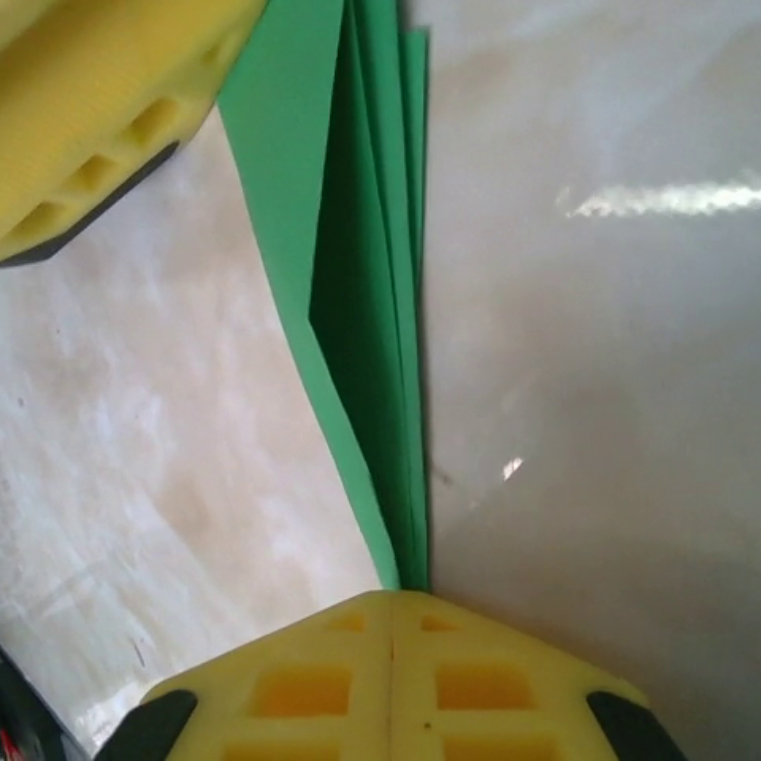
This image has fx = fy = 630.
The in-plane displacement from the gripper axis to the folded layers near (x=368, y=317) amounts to 4 millimetres left and 44 millimetres up.
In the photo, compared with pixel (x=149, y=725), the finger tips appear higher.
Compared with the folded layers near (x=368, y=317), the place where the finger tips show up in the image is lower.
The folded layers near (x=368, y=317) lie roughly 46 millimetres from the fingertips.
